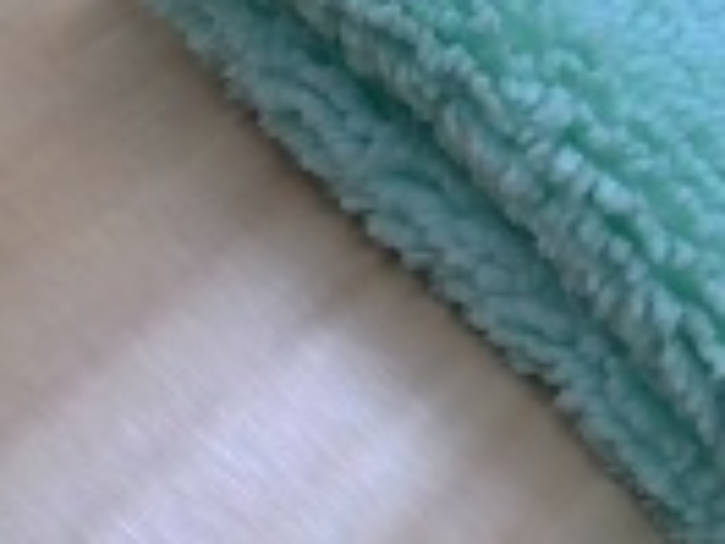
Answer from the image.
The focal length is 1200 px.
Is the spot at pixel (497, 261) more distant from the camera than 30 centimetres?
No
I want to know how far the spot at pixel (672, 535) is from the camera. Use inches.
Around 4.0 inches
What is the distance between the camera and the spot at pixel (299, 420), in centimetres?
Around 10.5 centimetres
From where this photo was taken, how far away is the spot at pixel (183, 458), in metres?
Around 0.102 metres
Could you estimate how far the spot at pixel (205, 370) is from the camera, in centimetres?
Around 10.7 centimetres
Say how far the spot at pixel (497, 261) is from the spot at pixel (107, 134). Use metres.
Around 0.042 metres
